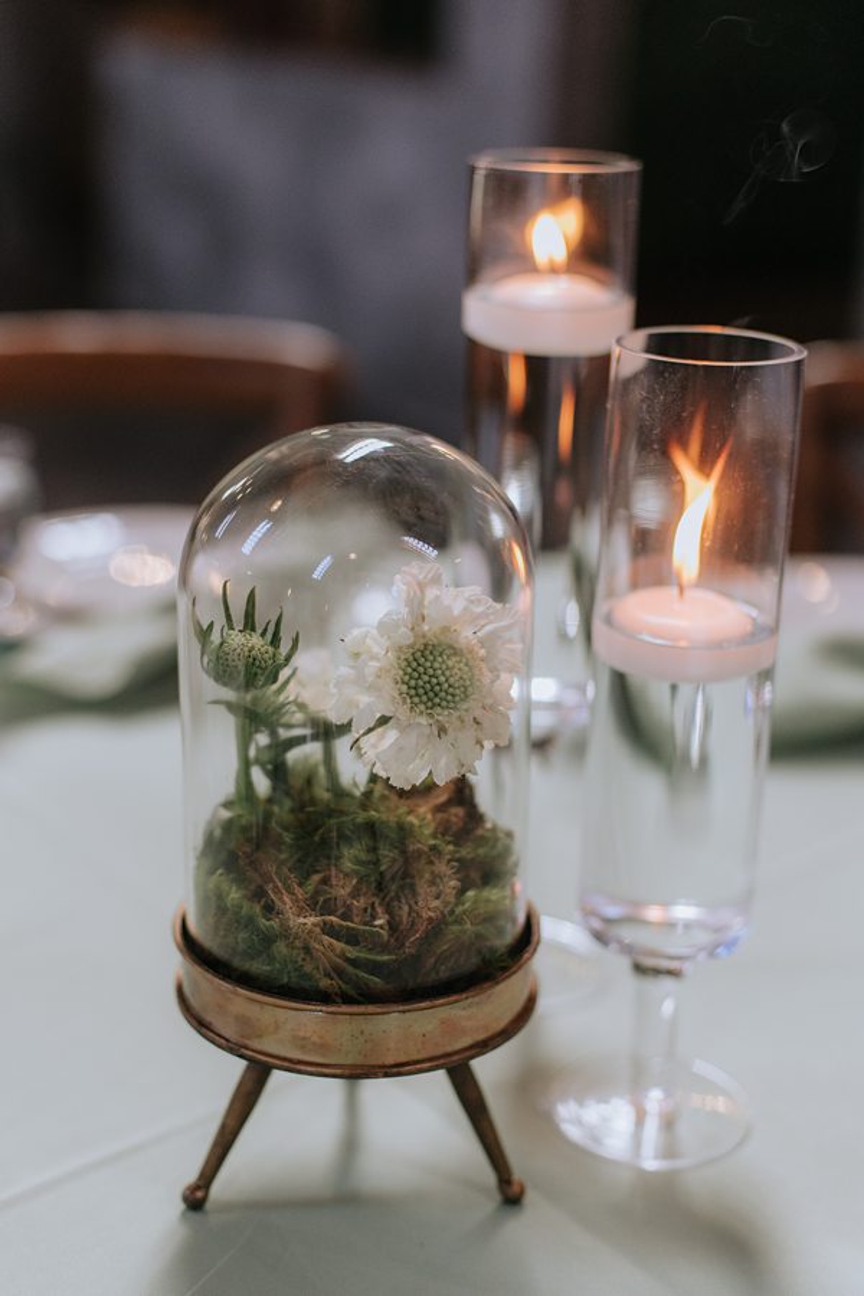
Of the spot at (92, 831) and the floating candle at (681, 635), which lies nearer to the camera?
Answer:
the floating candle at (681, 635)
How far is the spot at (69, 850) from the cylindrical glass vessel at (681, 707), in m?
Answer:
approximately 0.346 m
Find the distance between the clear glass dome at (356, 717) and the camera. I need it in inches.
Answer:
approximately 30.2 in
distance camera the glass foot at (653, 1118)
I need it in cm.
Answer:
approximately 87.4 cm
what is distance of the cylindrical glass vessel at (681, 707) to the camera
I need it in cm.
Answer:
approximately 82.7 cm
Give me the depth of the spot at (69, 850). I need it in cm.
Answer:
approximately 105.2 cm
